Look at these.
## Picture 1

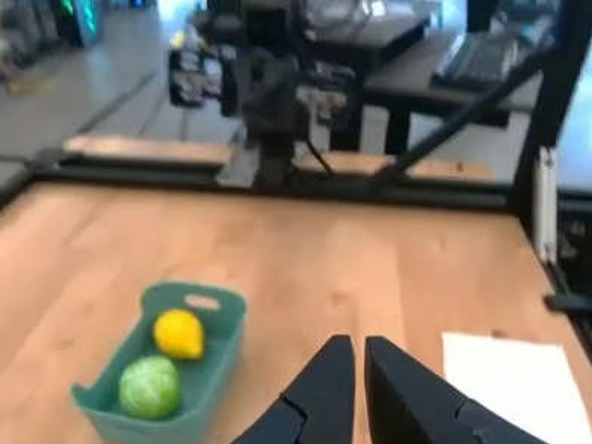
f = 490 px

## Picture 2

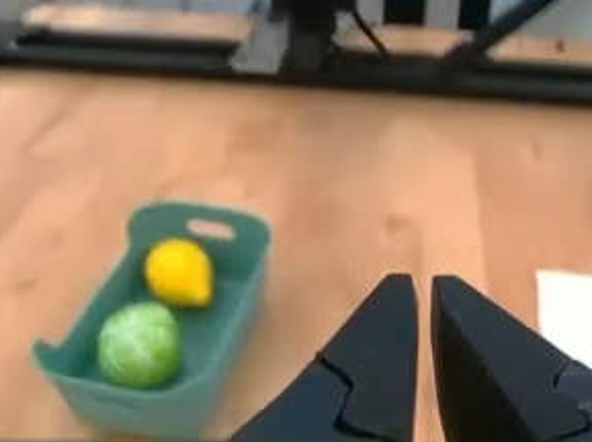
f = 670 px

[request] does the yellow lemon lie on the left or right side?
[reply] left
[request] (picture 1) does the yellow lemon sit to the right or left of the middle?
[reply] left
